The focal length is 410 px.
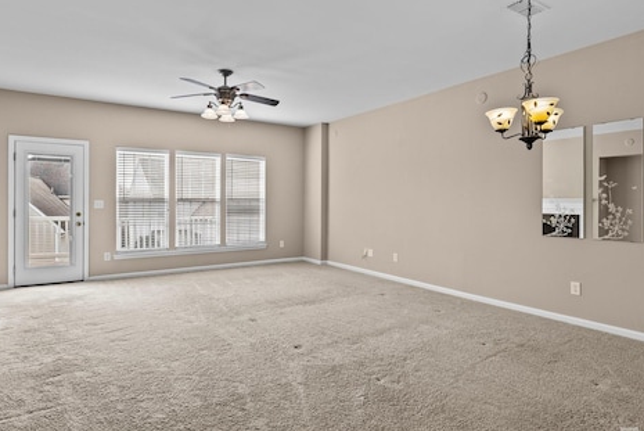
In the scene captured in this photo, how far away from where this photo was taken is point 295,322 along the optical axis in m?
4.23

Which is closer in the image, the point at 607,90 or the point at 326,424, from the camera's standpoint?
the point at 326,424

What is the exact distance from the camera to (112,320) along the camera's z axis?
424 centimetres

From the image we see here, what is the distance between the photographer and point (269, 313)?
178 inches

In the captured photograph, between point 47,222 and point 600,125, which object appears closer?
point 600,125

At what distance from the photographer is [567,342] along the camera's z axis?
3.66 metres

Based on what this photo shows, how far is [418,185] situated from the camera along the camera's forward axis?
6020 mm

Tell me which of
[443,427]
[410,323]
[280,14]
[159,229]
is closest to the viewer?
[443,427]

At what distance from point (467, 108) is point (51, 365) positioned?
5.14m

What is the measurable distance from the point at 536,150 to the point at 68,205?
6411 millimetres

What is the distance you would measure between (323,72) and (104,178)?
3.92 metres

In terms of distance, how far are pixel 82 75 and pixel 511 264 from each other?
223 inches

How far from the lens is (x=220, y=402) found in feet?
8.36

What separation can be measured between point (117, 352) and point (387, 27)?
143 inches

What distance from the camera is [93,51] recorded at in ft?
14.0

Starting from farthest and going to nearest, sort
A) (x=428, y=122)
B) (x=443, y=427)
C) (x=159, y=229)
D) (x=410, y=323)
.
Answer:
(x=159, y=229) → (x=428, y=122) → (x=410, y=323) → (x=443, y=427)

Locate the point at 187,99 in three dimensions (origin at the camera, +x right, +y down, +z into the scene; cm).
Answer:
(-200, -173, 606)

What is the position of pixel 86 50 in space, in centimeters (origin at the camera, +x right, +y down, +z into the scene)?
(-244, -171, 423)

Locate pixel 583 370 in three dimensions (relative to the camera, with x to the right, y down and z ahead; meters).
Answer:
(1.95, 1.16, 3.08)

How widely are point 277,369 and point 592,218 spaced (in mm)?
3359

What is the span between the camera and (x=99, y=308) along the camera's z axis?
4709 mm

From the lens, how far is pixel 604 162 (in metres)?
3.98

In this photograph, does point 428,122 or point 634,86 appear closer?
point 634,86
